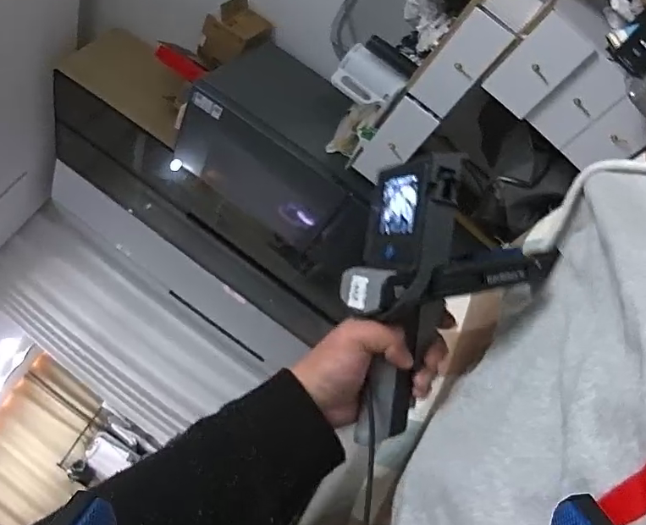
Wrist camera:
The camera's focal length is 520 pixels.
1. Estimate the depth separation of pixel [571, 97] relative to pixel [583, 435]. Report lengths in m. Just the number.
1.06
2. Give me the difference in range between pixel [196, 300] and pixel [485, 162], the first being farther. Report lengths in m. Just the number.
1.18
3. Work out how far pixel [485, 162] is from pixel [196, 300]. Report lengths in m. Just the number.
1.96
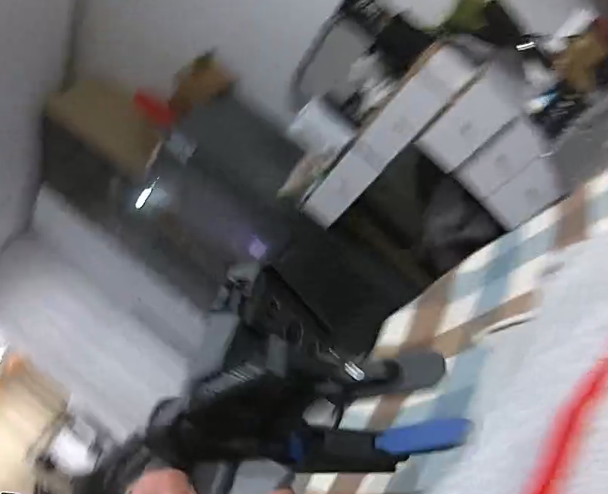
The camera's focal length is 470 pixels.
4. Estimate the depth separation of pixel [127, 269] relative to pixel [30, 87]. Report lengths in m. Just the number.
0.65
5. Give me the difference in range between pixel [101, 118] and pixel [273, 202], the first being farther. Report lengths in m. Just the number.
0.44
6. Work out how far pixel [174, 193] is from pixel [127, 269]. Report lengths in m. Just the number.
1.00
